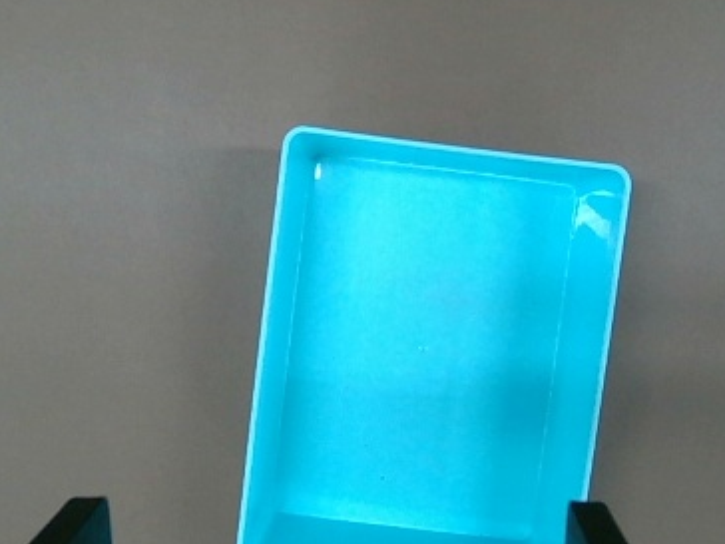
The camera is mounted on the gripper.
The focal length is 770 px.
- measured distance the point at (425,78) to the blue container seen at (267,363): 26.2 cm
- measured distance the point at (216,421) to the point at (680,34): 49.9 cm
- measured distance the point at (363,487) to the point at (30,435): 28.0 cm
